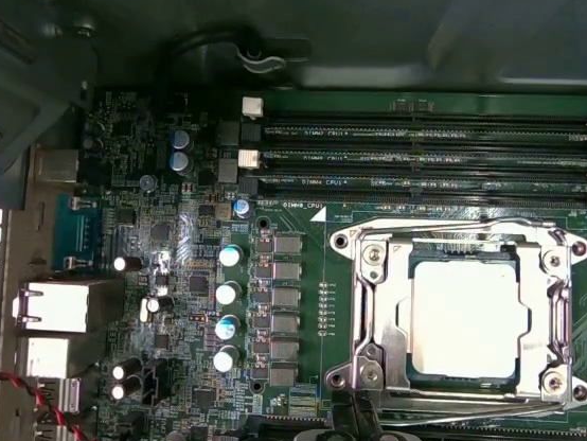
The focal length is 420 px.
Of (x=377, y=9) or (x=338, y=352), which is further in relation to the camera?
(x=338, y=352)

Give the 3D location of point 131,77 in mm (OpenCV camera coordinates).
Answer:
(-67, -59, 172)

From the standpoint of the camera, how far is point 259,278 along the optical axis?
0.570 ft

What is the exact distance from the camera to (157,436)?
17.3cm

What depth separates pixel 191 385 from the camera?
0.570 ft

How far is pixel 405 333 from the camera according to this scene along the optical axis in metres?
0.16

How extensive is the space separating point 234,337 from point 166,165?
3.05 inches

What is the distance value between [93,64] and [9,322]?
0.312ft

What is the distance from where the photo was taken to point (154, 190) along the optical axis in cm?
17.9

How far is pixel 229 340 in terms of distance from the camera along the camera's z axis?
0.17 m

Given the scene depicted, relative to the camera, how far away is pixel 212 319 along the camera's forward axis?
174 millimetres

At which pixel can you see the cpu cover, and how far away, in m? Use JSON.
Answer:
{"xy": [462, 321], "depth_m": 0.160}

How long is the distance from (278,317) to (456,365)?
70mm

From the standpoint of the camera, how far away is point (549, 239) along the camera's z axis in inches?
6.49

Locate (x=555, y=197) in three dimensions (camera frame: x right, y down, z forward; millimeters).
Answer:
(105, -9, 167)

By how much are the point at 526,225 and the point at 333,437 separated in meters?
0.12

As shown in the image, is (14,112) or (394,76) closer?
(14,112)
